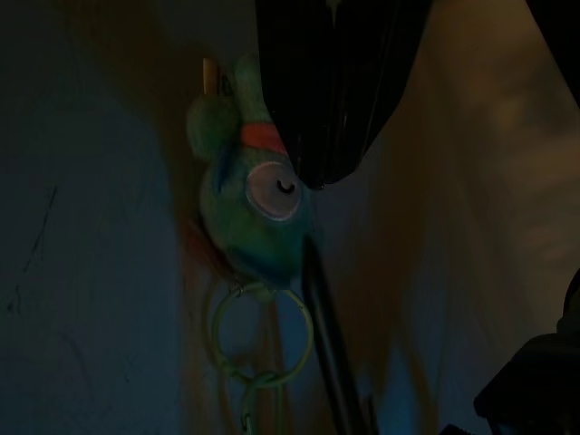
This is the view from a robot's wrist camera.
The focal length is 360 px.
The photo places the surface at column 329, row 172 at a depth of 9.1 centimeters.
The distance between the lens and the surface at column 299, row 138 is 8.5 centimeters.
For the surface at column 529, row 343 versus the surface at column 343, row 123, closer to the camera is the surface at column 343, row 123.
